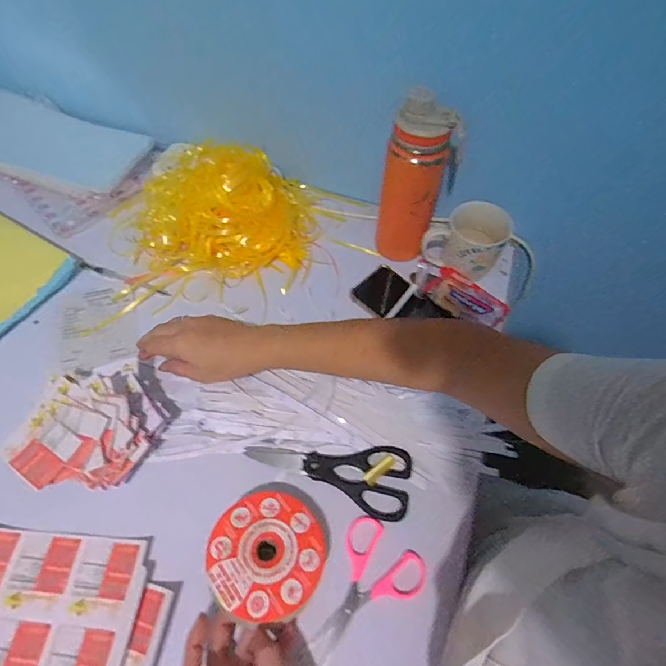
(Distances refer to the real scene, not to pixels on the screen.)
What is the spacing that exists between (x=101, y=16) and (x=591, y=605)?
36.93 inches

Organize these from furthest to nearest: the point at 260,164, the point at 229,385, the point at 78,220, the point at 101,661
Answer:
the point at 78,220
the point at 260,164
the point at 229,385
the point at 101,661

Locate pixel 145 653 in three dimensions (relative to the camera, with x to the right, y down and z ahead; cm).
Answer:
(-17.4, 29.8, 37.3)

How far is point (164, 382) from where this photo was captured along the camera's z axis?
51.9 centimetres

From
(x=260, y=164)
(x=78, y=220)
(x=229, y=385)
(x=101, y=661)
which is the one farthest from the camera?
(x=78, y=220)

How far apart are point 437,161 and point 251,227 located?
0.273 m

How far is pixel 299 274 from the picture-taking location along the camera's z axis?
607mm

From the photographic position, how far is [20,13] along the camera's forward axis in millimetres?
656

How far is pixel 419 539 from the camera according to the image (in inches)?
16.74

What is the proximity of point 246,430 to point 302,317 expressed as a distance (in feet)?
0.564

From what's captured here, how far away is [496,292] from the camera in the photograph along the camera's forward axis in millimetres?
648

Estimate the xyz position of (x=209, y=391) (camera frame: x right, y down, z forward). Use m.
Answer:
(-0.156, 0.074, 0.507)

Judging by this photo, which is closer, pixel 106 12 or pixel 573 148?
pixel 573 148

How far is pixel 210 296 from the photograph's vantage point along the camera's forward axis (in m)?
0.583

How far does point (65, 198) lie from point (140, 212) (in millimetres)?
137

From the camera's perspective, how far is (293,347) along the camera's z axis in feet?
1.410

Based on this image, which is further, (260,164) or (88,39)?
(88,39)

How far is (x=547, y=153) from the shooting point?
1.365 feet

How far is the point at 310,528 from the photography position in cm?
40.0

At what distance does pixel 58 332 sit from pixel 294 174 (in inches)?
18.59

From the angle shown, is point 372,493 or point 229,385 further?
point 229,385

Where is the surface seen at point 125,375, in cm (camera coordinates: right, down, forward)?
(-24.7, 5.0, 47.7)

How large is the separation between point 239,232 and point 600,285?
0.535m
